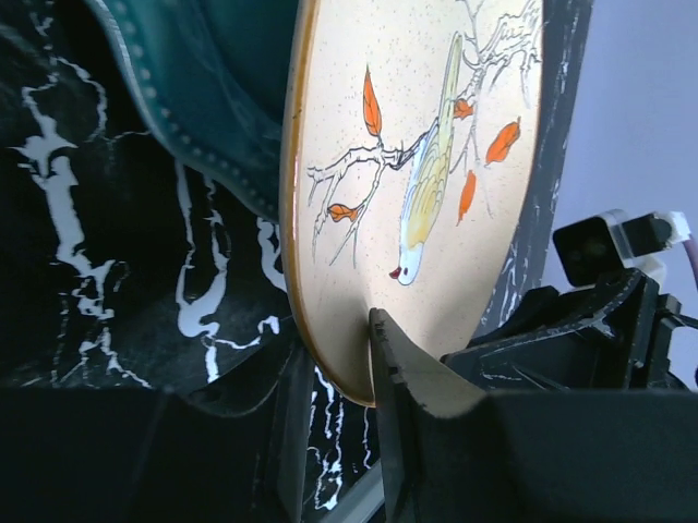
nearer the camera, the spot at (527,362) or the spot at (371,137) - the spot at (371,137)
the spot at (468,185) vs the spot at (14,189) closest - the spot at (14,189)
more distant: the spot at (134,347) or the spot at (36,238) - the spot at (134,347)
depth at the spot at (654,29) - 39.1 cm
